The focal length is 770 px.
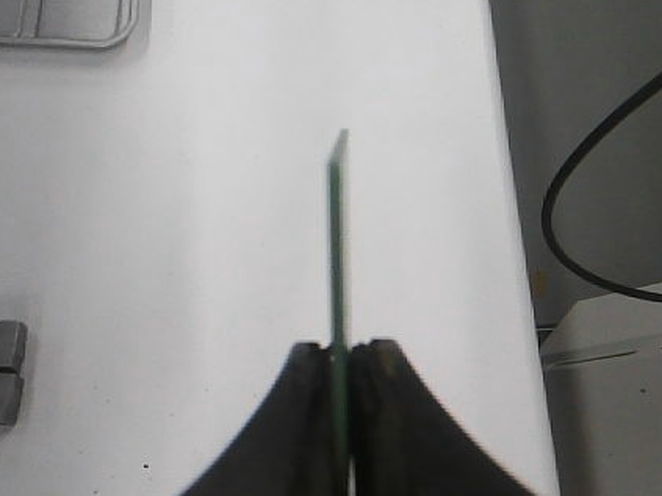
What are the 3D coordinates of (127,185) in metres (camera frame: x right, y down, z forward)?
(-0.090, -0.028, 0.342)

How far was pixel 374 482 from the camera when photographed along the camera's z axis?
94mm

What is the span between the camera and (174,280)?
1.079 ft

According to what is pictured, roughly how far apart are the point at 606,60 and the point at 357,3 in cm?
95.7

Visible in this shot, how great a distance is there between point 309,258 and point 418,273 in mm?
49

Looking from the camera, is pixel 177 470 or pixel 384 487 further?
pixel 177 470

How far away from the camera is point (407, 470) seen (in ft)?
0.272

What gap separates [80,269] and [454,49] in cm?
20.9

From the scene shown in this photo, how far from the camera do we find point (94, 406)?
0.308m

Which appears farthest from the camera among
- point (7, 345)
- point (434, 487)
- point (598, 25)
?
point (598, 25)

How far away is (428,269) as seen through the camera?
0.342m

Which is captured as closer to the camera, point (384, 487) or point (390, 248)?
point (384, 487)

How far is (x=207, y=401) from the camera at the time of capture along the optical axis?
31.3 centimetres

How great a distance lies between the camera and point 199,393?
314 mm

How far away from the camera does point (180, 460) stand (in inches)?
11.99

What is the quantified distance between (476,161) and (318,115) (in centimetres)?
7.9

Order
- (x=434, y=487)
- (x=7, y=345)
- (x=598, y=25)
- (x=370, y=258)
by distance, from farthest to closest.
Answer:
1. (x=598, y=25)
2. (x=370, y=258)
3. (x=7, y=345)
4. (x=434, y=487)

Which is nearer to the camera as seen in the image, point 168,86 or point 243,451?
point 243,451

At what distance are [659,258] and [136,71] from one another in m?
0.927

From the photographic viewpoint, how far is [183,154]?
0.350 m

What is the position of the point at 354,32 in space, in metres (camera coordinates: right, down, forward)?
(0.012, -0.109, 0.383)

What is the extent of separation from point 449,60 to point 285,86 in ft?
0.278

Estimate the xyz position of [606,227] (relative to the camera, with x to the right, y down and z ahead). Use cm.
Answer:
(39.8, -3.0, 110.8)
